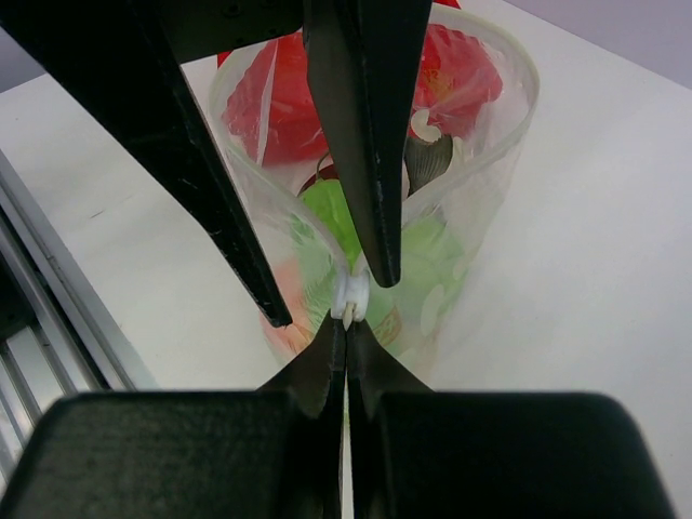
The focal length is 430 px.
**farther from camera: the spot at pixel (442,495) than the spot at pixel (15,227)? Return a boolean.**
false

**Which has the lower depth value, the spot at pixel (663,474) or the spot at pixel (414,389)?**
spot at pixel (414,389)

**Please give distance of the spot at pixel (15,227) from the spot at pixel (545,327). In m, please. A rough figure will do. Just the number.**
0.55

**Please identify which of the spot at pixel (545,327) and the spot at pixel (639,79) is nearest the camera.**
spot at pixel (545,327)

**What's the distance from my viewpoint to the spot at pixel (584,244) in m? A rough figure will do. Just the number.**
0.42

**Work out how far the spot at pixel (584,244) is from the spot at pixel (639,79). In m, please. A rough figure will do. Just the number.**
0.29

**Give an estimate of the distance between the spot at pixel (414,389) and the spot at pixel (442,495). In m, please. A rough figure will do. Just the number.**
0.05

